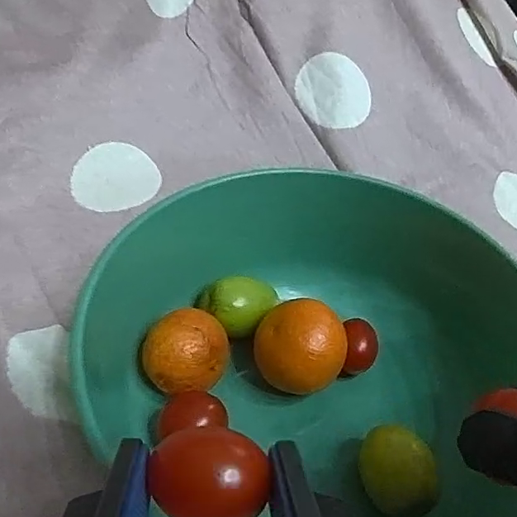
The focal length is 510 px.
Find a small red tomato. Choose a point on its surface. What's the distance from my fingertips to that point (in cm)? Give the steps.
Where the fingertips would meet: at (212, 461), depth ≈ 13.1 cm
Small red tomato: at (362, 342), depth ≈ 25.0 cm
Forward = object depth − fingertip depth = 25.0 − 13.1 = 11.9 cm
Right of the fingertips ≈ 7.5 cm
Down from the fingertips ≈ -2.8 cm
Total distance = √(forward² + right² + down²) = √(11.9² + 7.5² + (-2.8)²) = 14.3 cm
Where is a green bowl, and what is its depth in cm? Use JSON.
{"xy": [462, 323], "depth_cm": 24.7}
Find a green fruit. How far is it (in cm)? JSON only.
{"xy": [399, 468], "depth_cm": 19.7}
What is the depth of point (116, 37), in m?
0.352
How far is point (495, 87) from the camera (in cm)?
38.8
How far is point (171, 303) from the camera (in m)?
0.252
